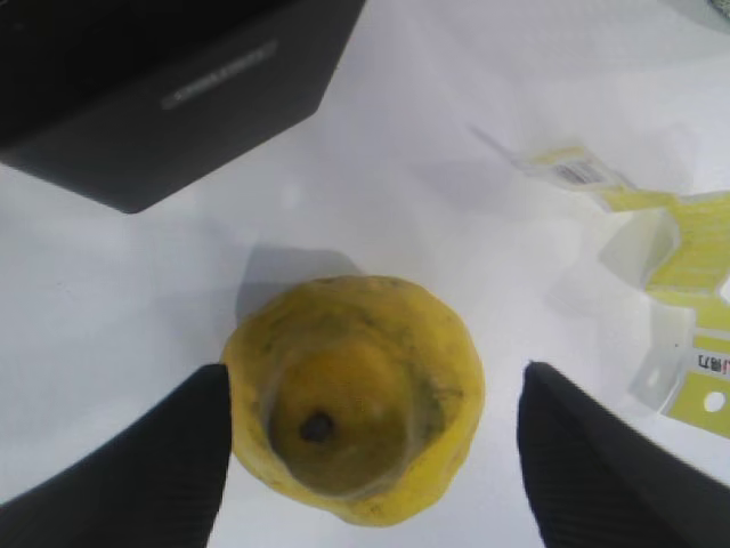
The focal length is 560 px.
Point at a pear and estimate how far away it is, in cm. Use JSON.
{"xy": [359, 400], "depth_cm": 10.8}
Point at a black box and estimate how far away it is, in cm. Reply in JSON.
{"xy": [172, 93], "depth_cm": 9.7}
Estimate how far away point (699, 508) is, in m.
0.07
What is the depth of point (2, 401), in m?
0.17
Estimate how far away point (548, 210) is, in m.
0.21
